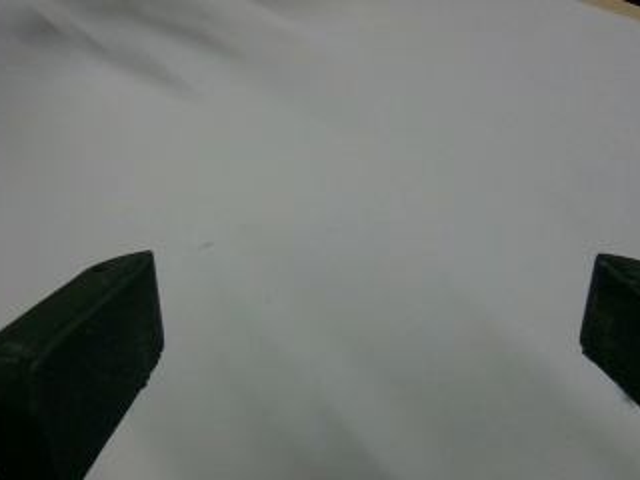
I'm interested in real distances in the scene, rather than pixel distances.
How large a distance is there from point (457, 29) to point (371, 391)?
0.953ft

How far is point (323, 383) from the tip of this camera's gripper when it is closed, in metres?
0.068

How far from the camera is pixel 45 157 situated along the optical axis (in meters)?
0.237

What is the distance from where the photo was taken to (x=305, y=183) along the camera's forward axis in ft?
0.740

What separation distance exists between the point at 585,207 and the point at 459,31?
0.606 ft

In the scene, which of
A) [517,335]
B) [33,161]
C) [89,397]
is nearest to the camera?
[89,397]

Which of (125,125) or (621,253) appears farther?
(125,125)

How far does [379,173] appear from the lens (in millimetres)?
231

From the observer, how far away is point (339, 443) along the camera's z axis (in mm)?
148

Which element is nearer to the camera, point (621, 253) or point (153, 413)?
point (153, 413)

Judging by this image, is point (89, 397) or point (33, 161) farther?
point (33, 161)

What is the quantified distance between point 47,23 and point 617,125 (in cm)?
40.2

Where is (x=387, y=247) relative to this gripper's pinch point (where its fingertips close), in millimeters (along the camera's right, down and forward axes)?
(19, -3, 88)

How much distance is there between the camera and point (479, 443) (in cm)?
14.8

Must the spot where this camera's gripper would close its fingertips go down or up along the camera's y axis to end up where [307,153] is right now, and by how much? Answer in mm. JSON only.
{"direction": "up", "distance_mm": 54}

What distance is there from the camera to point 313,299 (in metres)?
0.183

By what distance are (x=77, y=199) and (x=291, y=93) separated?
0.138 metres

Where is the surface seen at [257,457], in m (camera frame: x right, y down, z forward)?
(-0.021, 0.072, 0.145)

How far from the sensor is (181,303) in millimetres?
182

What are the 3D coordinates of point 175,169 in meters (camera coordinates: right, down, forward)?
(-0.076, -0.038, 0.232)

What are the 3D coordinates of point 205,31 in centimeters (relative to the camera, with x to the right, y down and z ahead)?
(-8.5, -15.5, 32.4)

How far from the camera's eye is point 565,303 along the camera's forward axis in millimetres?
182

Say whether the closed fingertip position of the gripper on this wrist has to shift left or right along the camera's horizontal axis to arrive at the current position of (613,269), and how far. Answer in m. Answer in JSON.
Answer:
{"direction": "right", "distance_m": 0.044}

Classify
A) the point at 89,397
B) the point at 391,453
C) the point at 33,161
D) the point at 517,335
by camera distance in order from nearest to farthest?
the point at 89,397, the point at 391,453, the point at 517,335, the point at 33,161

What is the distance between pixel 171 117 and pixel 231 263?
0.116 m

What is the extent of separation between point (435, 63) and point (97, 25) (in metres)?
0.251

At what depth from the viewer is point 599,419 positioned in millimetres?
152
